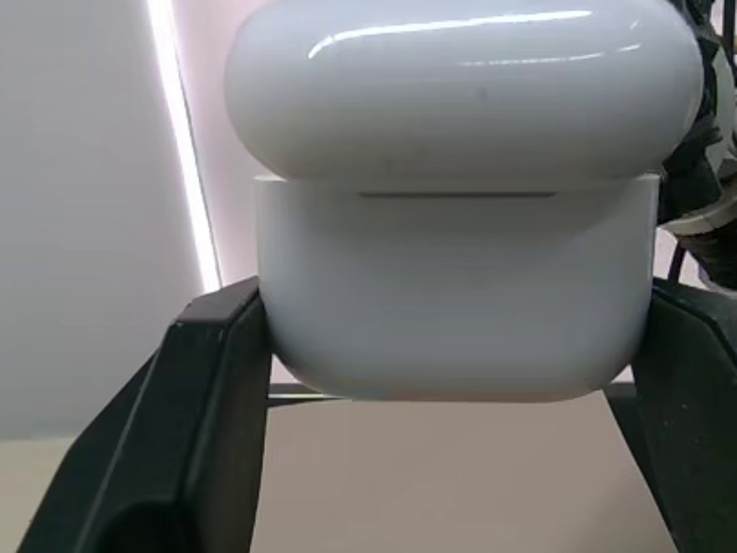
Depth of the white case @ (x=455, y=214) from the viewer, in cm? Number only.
8.5

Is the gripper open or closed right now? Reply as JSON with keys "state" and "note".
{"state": "closed", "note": "closed on an object, so the fingers are apart but gripping"}

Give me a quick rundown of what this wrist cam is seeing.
A glossy white case with rounded ends is held between two black gripper fingers, filling much of the view. Behind it are pale panels with a bright line of light on the left and a plain beige surface below. Some dark equipment and a cable show at the right edge.

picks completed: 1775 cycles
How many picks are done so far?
1775 cycles

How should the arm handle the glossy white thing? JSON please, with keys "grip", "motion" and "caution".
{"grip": "light but firm, on the sides of the lower half", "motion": "slow and smooth", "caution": "the surface looks slick, and avoid knocking or forcing the upper part"}

